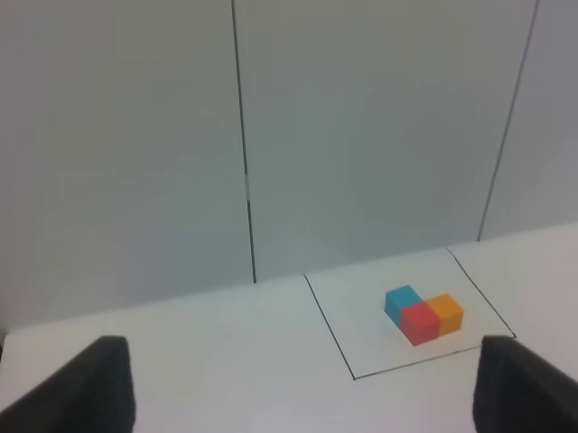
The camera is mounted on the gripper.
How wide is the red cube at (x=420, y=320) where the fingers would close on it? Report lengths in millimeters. 56 millimeters
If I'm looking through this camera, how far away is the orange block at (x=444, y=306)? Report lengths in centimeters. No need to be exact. Depth: 78 centimeters.
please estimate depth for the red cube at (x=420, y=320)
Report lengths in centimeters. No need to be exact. I'd estimate 76 centimeters.
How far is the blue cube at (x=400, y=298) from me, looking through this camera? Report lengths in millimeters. Maybe 798 millimeters.
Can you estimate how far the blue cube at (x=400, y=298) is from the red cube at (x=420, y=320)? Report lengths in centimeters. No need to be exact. approx 5 centimeters
